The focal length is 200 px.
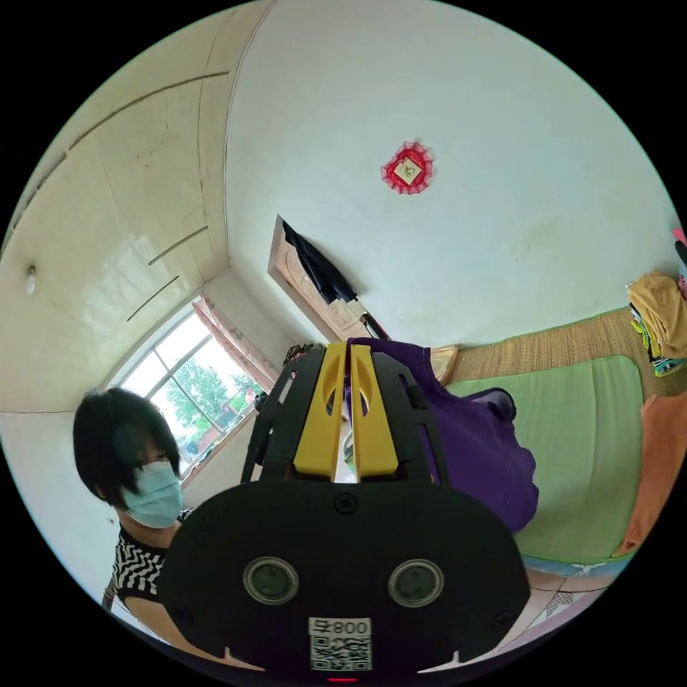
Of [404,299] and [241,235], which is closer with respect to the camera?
[404,299]

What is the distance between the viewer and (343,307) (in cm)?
210.1

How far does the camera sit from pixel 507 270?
0.728 meters

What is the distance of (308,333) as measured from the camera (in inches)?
118.54

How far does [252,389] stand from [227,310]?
153.2 centimetres

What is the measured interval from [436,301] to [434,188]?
2.188 ft

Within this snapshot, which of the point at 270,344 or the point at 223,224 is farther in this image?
the point at 270,344

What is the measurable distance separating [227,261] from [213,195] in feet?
5.407

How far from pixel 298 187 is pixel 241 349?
2.876 metres

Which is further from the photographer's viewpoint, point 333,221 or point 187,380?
point 187,380

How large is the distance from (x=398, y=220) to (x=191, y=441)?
4.521m

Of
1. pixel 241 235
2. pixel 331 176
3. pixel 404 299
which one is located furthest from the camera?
pixel 241 235

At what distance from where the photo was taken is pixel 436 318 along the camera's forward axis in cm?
125.9

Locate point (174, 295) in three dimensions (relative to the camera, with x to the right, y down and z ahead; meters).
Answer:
(-3.022, -0.921, 2.665)

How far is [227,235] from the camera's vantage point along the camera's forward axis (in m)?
2.452

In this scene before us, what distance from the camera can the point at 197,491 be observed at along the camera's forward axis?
8.359 feet

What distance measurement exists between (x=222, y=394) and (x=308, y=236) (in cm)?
320.8

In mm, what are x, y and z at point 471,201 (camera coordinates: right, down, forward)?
(532, -633, 627)

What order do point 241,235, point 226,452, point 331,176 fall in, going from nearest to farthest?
point 331,176
point 241,235
point 226,452

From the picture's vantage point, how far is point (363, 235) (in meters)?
1.151

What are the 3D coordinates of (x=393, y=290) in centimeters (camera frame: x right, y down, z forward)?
(32.1, -40.7, 134.2)

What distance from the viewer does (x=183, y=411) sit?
294.0 centimetres

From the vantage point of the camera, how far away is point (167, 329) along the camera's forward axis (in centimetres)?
294.5
